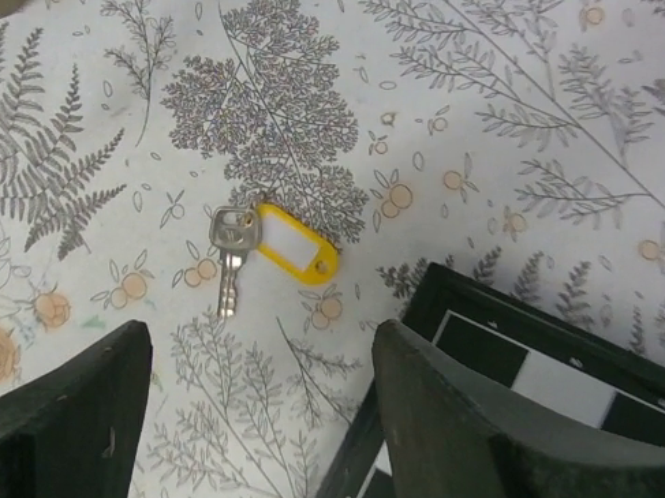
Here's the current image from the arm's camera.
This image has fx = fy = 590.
(1) Along the horizontal axis, is the end effector left of the chessboard at column 570, row 370? Answer in JSON.
Solution: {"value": true}
(2) The yellow key stays put; if you carried the chessboard at column 570, row 370 there, would you move it right or left across the image? Answer in JSON.
Solution: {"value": "left"}
(3) Would a 0.6 inches advance along the gripper axis leave the fingertips short of the level of the chessboard at column 570, row 370? Answer in JSON.
Solution: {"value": true}
(4) For the yellow key to reach the chessboard at column 570, row 370, which vertical direction in the image does it need to move? Answer in JSON.
Solution: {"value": "down"}
